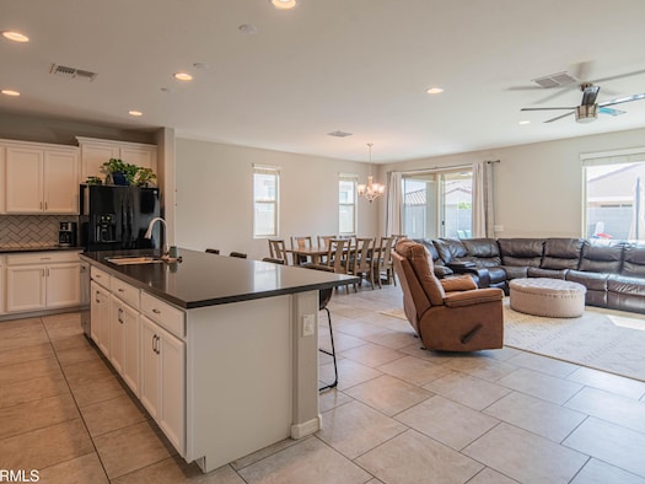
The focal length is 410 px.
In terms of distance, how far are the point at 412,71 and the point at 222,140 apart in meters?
4.45

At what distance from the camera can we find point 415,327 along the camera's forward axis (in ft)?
13.0

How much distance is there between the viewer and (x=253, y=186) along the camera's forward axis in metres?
8.18

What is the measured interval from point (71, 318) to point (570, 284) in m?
6.57

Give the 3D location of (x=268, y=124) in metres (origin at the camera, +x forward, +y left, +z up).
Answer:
(6.08, 0.79, 1.75)

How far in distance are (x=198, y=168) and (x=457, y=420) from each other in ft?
20.6

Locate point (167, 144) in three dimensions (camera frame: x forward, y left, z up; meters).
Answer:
(6.24, 2.32, 1.47)

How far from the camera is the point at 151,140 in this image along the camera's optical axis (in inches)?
260

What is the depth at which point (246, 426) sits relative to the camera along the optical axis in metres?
2.23

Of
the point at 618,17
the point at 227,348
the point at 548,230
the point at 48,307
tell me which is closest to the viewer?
the point at 227,348

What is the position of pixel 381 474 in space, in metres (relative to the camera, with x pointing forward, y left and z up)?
(2.05, -0.30, -1.17)

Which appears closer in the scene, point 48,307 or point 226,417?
point 226,417

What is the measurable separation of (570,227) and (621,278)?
1.66 metres

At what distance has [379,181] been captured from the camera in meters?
10.3

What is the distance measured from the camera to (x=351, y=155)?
8871 mm

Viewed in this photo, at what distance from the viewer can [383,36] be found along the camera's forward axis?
309cm

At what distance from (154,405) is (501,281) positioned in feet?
19.1

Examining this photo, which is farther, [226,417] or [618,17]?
[618,17]

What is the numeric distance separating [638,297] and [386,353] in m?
3.92

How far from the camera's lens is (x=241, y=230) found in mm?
8056

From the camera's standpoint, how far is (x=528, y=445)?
7.44 ft

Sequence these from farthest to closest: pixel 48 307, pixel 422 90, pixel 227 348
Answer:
1. pixel 48 307
2. pixel 422 90
3. pixel 227 348
